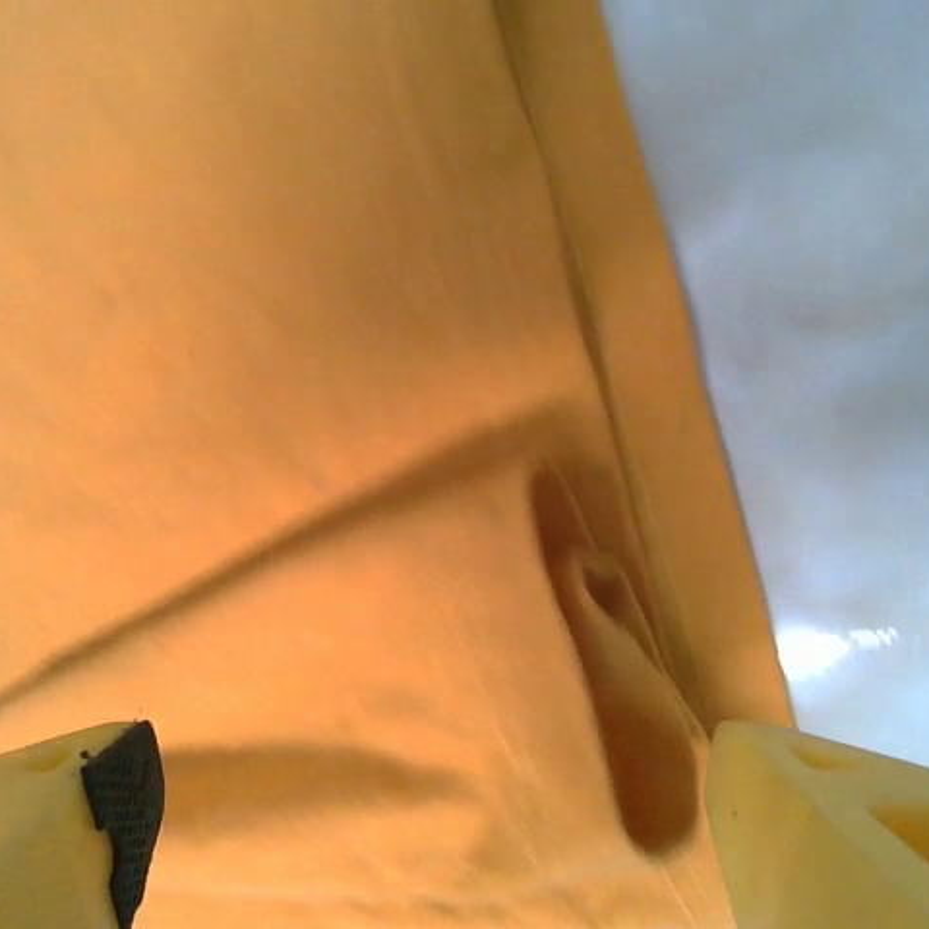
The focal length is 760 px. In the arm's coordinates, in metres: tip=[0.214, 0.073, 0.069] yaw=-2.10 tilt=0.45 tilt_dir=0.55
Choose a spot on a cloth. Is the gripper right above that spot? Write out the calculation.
Cloth: pixel (262, 415)
Going straight down, the gripper lands at: (550, 590)
Error right in the picture: about -0.066 m
Error up in the picture: about 0.029 m
Picture right, in the arm's axes = (cos(yaw), sin(yaw)) = (cos(-2.10), sin(-2.10)) = (-0.505, -0.863)
Picture up, in the arm's axes = (-sin(yaw), cos(yaw)) = (0.863, -0.505)
Move = error right * picture right + error up * picture up = -0.066 * (-0.505, -0.863) + 0.029 * (0.863, -0.505) = (0.058, 0.042) m
Target = tip + move = (0.214, 0.073) + (0.058, 0.042) = (0.272, 0.115) m
Length of the move = sqrt(0.058^2 + 0.042^2) = 0.072 m
Lined up (within 0.02 m)? 0.072 >= 0.02, so no
